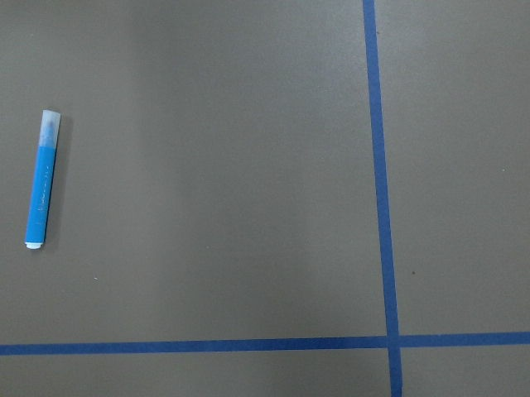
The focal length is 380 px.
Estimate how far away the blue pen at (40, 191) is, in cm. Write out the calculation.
Physical size ≈ 13.3 cm
Edges: (33, 248), (51, 111)
Size in pixels = √((51 − 33)² + (248 − 111)²) = 138 px
Distance from the camera = focal length × physical size / size in pixels = 380 × 13.3 / 138 = 36.6 cm
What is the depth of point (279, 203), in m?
0.34
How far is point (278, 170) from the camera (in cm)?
34.8
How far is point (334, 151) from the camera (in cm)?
34.3
